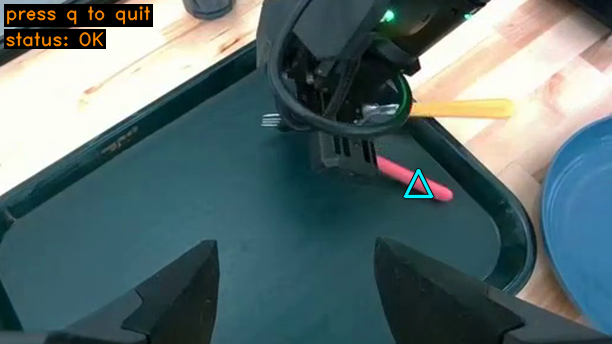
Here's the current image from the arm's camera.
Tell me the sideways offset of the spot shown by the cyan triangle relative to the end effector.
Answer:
14.3 centimeters right.
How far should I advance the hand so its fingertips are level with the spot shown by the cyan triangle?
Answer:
25.8 centimeters.
